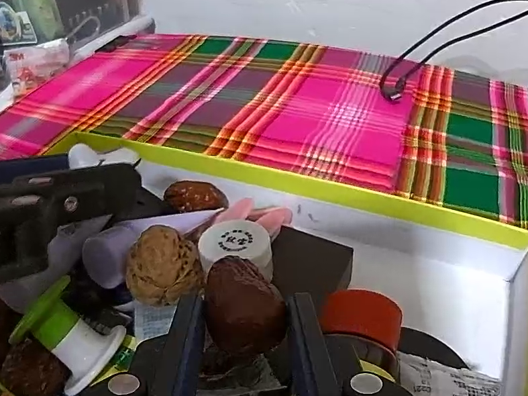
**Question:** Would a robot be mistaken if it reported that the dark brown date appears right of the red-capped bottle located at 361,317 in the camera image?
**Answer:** yes

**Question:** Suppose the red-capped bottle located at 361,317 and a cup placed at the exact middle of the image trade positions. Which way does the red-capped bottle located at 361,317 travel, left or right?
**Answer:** left

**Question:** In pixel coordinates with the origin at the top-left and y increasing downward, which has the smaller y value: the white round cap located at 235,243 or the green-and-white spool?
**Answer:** the white round cap

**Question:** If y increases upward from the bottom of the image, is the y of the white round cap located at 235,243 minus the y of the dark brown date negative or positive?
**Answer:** positive

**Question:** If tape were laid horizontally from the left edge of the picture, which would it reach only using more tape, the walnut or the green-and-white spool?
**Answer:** the walnut

